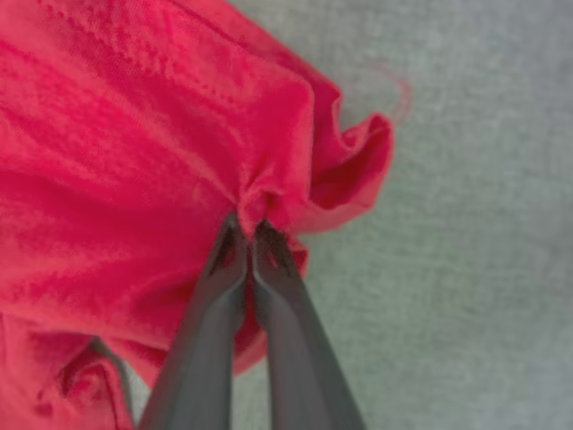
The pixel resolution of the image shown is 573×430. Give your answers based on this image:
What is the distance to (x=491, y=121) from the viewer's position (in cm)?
10.4

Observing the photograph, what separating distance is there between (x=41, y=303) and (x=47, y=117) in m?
0.058

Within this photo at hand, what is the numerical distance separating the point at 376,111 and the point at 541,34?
47 millimetres

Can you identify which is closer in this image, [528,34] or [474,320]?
[528,34]

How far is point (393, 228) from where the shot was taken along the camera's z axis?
11.2 cm

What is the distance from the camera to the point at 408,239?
0.373ft

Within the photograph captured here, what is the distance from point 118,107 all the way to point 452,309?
12.1cm

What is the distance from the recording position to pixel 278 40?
92 millimetres

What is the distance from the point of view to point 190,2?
88 millimetres

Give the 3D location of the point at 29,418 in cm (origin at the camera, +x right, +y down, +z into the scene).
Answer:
(-9.2, 7.4, 11.9)

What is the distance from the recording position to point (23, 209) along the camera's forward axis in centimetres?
10.1

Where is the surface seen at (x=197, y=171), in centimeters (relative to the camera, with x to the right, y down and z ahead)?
(-2.6, -1.3, 10.2)

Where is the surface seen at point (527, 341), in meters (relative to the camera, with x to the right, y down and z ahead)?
(0.082, 0.043, 0.133)

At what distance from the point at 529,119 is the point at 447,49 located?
0.103 feet

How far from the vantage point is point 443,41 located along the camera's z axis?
96 millimetres

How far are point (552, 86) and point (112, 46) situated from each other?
120 millimetres

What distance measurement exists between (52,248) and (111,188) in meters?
0.027

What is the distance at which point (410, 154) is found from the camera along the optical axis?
10.5 cm

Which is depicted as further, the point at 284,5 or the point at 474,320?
the point at 474,320

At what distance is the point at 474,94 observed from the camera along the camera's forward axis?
0.101m
